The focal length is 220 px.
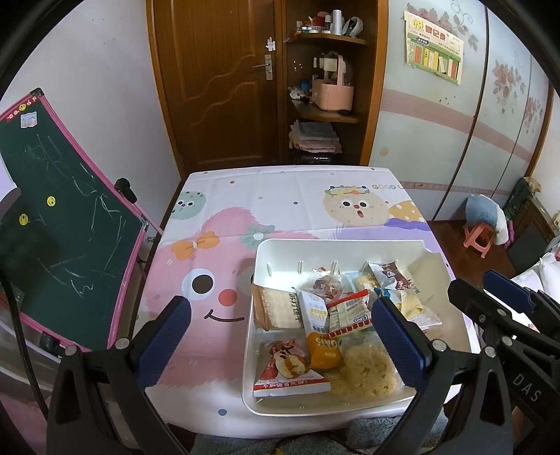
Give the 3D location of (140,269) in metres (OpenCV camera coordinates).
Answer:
(-0.733, 0.170, 0.970)

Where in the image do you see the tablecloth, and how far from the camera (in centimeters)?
[280, 200], 52.8 centimeters

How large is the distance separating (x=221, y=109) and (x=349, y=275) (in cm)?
147.0

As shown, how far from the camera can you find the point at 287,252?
0.35m

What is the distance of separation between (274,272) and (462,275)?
1486mm

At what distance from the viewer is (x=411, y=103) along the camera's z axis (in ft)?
2.46

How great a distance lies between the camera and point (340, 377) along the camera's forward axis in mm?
224

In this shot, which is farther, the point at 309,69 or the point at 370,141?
the point at 309,69

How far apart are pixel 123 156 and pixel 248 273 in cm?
105.4

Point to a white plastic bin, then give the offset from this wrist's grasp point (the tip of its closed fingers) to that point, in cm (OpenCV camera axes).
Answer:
(336, 242), offset (9.1, -2.7, 19.8)

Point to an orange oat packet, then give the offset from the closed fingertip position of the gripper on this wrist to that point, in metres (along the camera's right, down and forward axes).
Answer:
(324,350), offset (0.055, 0.101, 0.100)

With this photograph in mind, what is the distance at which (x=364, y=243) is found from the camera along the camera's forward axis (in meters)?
0.33

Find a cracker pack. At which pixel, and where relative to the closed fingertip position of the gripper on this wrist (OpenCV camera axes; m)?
(277, 308), offset (-0.002, 0.057, 0.139)

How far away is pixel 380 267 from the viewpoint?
1.124ft

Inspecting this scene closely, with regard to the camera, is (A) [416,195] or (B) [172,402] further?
(A) [416,195]

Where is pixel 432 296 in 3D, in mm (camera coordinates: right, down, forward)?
(272, 105, 300)

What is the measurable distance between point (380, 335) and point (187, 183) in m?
0.64

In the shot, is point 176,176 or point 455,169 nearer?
point 455,169

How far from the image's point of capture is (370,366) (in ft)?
0.68

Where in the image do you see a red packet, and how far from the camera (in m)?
(287,368), 0.222 m

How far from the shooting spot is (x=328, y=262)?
357 millimetres

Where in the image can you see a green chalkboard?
(63, 245)

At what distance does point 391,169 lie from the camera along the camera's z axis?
3.467 feet
